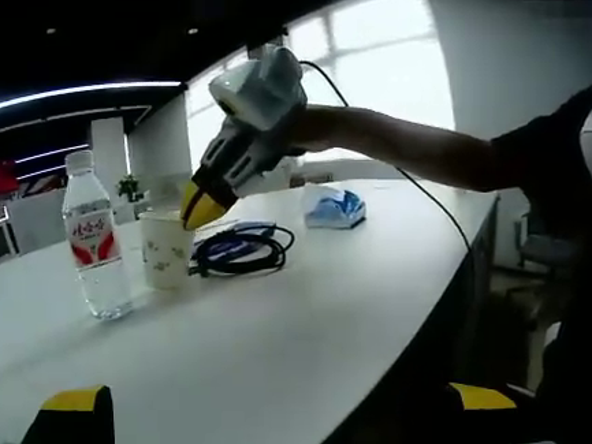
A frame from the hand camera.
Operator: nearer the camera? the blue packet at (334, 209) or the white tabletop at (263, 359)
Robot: the white tabletop
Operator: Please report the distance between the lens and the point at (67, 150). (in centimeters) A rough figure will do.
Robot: 475 cm
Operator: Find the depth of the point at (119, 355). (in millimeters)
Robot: 182 mm
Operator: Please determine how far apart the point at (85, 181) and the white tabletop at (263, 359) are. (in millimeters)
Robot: 234 mm
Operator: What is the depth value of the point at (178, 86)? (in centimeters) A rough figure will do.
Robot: 469 cm
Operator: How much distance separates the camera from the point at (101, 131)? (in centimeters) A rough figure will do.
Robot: 484 cm
